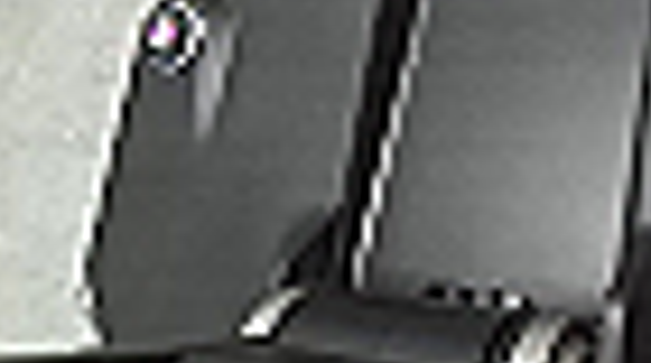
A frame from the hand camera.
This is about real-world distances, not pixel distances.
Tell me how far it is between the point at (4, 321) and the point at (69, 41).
14.9 inches
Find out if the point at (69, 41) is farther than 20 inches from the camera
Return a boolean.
true
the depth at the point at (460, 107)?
21.9 inches
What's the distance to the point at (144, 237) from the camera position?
25.1 inches
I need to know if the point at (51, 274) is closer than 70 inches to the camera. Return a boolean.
true
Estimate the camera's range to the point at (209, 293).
23.1 inches
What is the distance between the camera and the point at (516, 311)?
15.4 inches
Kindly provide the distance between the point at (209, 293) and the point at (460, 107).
8.4 inches
